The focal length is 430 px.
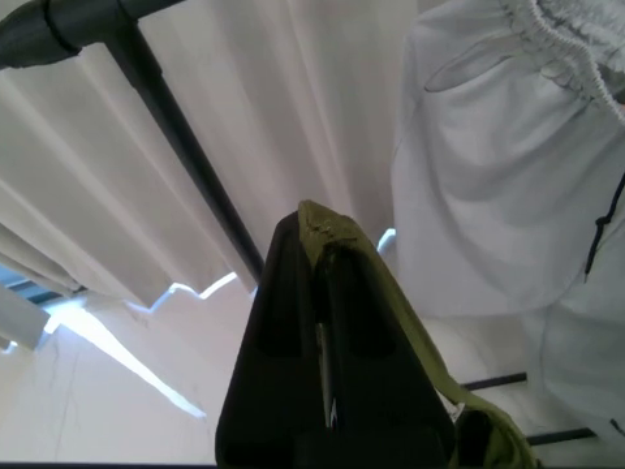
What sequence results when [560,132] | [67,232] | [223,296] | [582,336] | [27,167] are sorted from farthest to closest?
[223,296], [67,232], [27,167], [582,336], [560,132]

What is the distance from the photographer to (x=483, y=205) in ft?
1.881

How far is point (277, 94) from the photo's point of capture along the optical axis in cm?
100.0

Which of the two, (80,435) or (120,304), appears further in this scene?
(120,304)

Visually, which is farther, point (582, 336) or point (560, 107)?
point (582, 336)

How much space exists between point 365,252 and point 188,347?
1383mm

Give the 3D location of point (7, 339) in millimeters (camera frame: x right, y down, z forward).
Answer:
(-1119, 386, 1440)

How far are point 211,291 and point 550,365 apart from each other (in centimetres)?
105.0

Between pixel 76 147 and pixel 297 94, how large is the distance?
0.555 metres

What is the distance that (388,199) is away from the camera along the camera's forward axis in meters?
1.263

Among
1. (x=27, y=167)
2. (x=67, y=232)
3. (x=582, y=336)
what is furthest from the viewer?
(x=67, y=232)

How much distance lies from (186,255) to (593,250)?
115.2cm

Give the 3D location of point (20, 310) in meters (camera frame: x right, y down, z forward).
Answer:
(-1.070, 0.280, 1.447)

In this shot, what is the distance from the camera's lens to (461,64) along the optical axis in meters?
0.423

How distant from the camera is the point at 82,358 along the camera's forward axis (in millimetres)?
1419

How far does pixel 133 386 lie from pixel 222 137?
0.858 meters

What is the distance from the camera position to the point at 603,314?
54.4 cm

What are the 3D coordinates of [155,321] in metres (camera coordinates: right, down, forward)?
(-0.554, 0.307, 1.449)

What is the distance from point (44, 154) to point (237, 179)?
0.496m

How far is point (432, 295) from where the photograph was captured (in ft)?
2.579

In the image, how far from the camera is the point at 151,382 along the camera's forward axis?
131.7 cm

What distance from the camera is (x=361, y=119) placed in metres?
1.022

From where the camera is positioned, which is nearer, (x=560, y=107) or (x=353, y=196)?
(x=560, y=107)
